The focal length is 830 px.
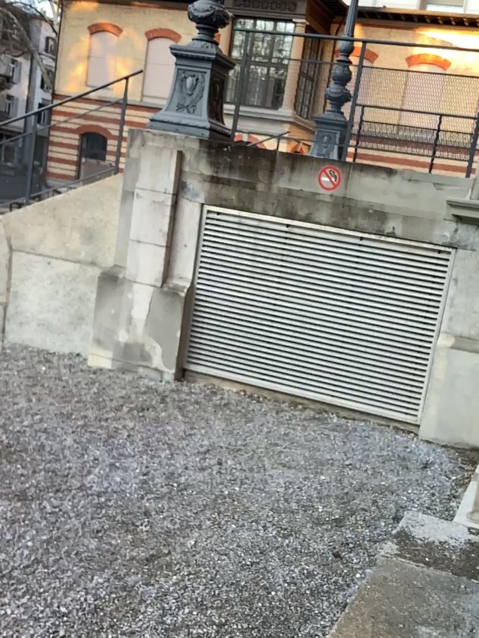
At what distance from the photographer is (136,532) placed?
13.6 feet

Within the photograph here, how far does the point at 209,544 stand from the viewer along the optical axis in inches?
163

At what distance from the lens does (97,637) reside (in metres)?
3.10

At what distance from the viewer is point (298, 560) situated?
4.10 m
